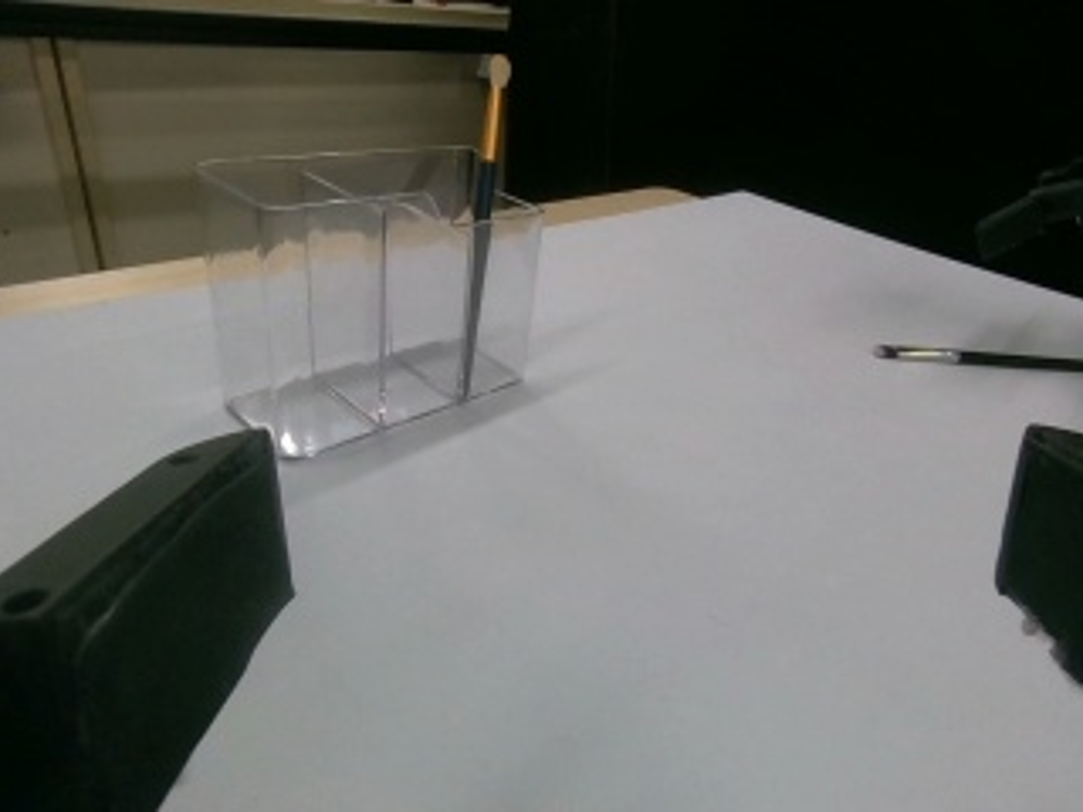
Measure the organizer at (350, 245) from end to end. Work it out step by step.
Physical size ≈ 13.1 cm
Opposite edges: (214, 311), (531, 288)
Apparent size = √((531 − 214)² + (311 − 288)²) = 318 px
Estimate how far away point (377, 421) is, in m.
0.308
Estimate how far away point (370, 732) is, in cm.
19.4
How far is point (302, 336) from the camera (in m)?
0.266
